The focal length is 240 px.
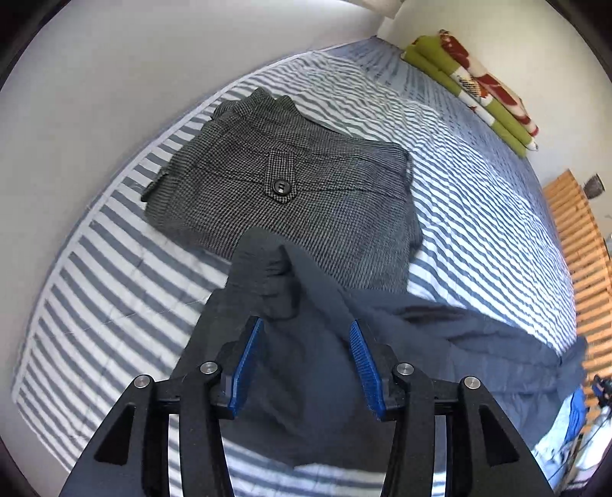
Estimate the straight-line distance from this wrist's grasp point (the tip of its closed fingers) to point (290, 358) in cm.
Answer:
5.8

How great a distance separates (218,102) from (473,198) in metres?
0.506

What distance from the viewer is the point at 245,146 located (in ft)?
0.716

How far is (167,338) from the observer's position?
169mm

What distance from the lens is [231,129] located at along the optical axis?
215 mm

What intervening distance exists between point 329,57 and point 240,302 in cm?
67.1

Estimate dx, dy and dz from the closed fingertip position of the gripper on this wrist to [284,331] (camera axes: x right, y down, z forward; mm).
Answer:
(-18, 22, 43)

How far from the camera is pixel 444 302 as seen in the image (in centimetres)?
25.1

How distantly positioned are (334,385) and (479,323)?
21.5 centimetres

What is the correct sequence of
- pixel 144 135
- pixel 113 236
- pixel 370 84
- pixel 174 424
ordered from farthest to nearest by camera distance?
1. pixel 370 84
2. pixel 144 135
3. pixel 113 236
4. pixel 174 424

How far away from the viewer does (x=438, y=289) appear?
0.257 meters

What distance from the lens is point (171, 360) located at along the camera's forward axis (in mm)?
163

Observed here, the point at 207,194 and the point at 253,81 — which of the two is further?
the point at 253,81

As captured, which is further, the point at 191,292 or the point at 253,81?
the point at 253,81

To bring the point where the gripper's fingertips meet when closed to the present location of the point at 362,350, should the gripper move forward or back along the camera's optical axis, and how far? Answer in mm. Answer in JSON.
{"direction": "back", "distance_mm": 41}

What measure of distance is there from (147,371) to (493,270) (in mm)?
496

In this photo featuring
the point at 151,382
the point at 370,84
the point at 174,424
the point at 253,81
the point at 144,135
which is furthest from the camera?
the point at 370,84

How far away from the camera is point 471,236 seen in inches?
12.65

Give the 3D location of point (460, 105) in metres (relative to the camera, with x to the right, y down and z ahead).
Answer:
(0.699, -0.697, 0.729)

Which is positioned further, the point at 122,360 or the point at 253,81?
the point at 253,81

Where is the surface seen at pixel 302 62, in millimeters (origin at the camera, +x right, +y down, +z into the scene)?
(-12, -467, 415)

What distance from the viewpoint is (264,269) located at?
0.181m

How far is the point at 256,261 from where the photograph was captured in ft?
0.596

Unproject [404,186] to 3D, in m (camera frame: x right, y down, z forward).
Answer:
(0.112, -0.082, 0.246)

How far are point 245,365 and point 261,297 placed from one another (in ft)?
0.325

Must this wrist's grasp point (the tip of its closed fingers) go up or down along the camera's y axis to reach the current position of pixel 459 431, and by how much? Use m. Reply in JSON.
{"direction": "down", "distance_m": 0.020}

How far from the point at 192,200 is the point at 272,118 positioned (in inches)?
5.27
